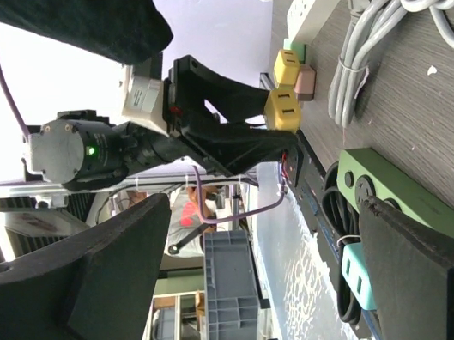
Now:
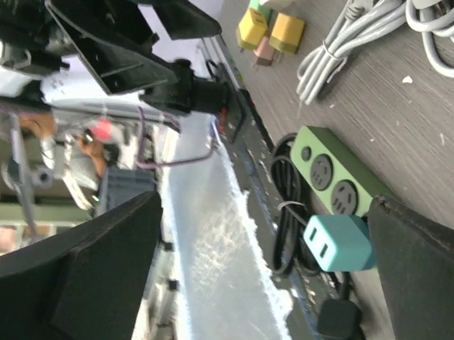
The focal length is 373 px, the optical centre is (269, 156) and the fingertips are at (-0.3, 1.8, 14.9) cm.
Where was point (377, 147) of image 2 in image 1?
[419, 154]
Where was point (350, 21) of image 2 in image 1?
[356, 26]
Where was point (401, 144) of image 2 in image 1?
[441, 144]
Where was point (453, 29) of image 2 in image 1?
out of view
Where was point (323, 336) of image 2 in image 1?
out of view
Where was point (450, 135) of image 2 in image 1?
out of view
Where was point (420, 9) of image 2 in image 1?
out of view
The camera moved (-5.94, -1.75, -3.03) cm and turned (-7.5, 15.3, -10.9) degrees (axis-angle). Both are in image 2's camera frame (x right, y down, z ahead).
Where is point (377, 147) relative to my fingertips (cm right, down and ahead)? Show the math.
Match in image 1: (419, 154)
Lens distortion: small
Corrected for the turn = (419, 154) rotated by (7.5, -15.3, 10.9) degrees = (315, 124)
Disparity in x = 315 − 377 = -62 px
Pixels from centre = 315 − 269 = 46 px
Depth = (focal length × move right − pixels from centre × move ahead) ÷ disparity = (373 × (-5.94) − 46 × (-3.03)) ÷ (-62) = (-2215.62 − (-139.38)) ÷ (-62) = -2076.24 ÷ (-62) = 33.5 cm
Right of the camera = (x − centre x) × depth ÷ focal length = (377 − 269) × 33.5 ÷ 373 = 9.7 cm
Down from the camera = (y − centre y) × depth ÷ focal length = (147 − 156) × 33.5 ÷ 373 = -0.8 cm
Offset = (right, down, depth) − fingertips = (9.7, -0.8, 33.5) − (-0.3, 1.8, 14.9) = (10.0, -2.6, 18.6) cm
Would closing now pinch that exact spot? no
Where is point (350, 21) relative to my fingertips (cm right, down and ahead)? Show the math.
Match in image 1: (356, 26)
Lens distortion: small
Corrected for the turn = (356, 26) rotated by (7.5, -15.3, 10.9) degrees = (285, -16)
Disparity in x = 285 − 350 = -65 px
Pixels from centre = 285 − 269 = 16 px
Depth = (focal length × move right − pixels from centre × move ahead) ÷ disparity = (373 × (-5.94) − 16 × (-3.03)) ÷ (-65) = (-2215.62 − (-48.48)) ÷ (-65) = -2167.14 ÷ (-65) = 33.3 cm
Right of the camera = (x − centre x) × depth ÷ focal length = (350 − 269) × 33.3 ÷ 373 = 7.2 cm
Down from the camera = (y − centre y) × depth ÷ focal length = (21 − 156) × 33.3 ÷ 373 = -12.1 cm
Offset = (right, down, depth) − fingertips = (7.2, -12.1, 33.3) − (-0.3, 1.8, 14.9) = (7.5, -13.9, 18.4) cm
Would closing now pinch that exact spot? no
